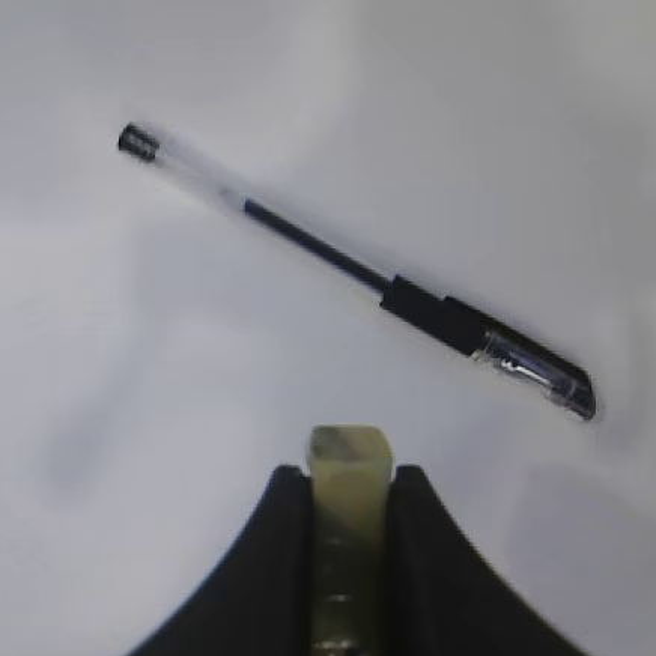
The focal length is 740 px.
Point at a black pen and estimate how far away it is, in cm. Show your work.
Pixel: (465, 330)
Endpoints: (120, 138), (595, 401)
Size in pixels = √((595 - 120)² + (401 - 138)²) = 543 px
Real size ≈ 15.1 cm
Distance = focal length × real size / size in pixels = 740 × 15.1 / 543 = 20.6 cm
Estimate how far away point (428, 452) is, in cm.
21.2
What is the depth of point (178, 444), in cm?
20.7
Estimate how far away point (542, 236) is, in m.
0.21
